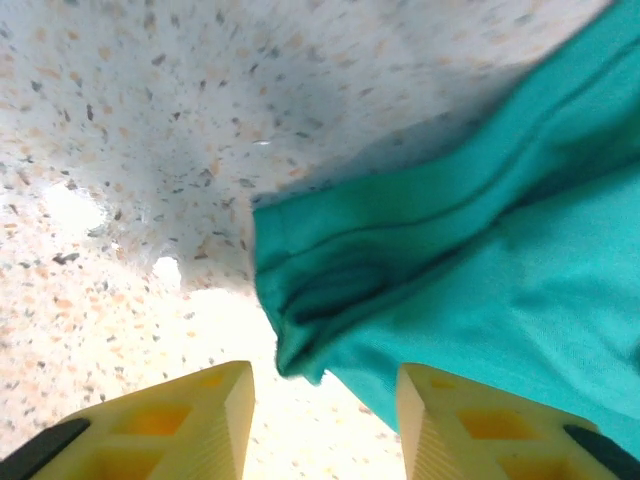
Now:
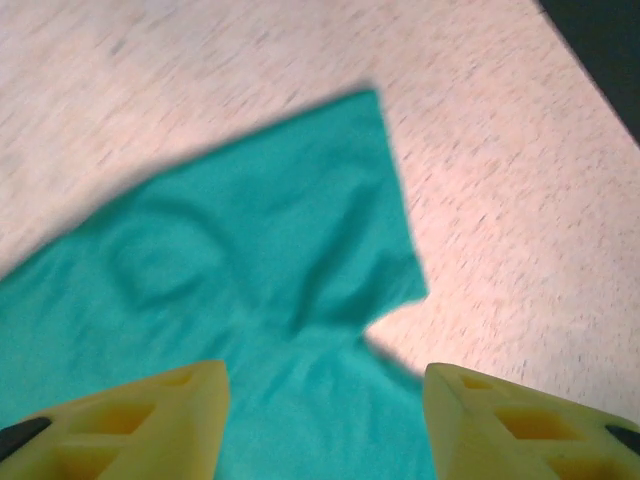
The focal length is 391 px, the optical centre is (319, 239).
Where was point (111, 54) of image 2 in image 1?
out of view
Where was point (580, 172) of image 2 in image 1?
out of view
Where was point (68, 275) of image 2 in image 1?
out of view
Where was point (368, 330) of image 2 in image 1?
out of view
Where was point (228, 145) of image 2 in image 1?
out of view
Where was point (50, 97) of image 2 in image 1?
out of view
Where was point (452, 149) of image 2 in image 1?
out of view
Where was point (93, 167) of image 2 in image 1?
out of view
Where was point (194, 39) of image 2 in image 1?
out of view
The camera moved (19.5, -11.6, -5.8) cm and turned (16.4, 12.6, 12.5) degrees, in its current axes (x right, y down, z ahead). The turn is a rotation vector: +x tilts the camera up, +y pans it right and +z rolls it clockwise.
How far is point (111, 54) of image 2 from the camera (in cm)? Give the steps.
In image 1: out of view, so can't triangulate
Estimated depth ≈ 19.5 cm
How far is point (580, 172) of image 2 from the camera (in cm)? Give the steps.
In image 1: out of view, so can't triangulate
Estimated depth ≈ 35.5 cm
